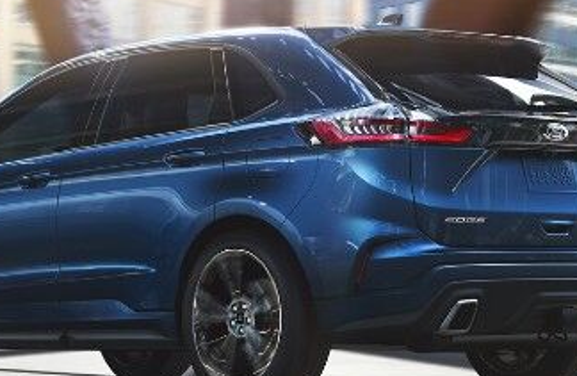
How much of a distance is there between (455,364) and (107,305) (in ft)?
9.92

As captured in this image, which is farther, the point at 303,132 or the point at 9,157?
the point at 9,157

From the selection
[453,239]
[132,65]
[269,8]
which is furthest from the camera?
[269,8]

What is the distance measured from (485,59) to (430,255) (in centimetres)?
113

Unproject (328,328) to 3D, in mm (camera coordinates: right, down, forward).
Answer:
(164, 575, 6890)

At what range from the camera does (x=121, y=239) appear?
7758 mm

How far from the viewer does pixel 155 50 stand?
8.10 meters

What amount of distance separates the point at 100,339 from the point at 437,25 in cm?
472

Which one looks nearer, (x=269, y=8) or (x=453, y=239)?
(x=453, y=239)

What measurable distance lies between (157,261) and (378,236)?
4.13 ft

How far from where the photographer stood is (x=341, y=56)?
7165 millimetres

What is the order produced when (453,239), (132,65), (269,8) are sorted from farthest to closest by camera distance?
1. (269,8)
2. (132,65)
3. (453,239)

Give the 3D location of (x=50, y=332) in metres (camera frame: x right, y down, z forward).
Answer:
(-1.15, 0.69, 8.10)

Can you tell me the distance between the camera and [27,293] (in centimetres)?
821

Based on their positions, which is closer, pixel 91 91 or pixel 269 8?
pixel 91 91

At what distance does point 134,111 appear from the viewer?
26.3ft

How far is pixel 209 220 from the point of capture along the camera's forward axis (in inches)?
289

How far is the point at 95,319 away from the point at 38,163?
918 mm

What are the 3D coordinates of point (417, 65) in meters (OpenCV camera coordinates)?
(0.55, -0.52, 7.25)

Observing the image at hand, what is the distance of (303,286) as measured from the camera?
7012mm

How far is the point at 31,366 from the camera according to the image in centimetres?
1068

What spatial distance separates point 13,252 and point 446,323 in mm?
2530
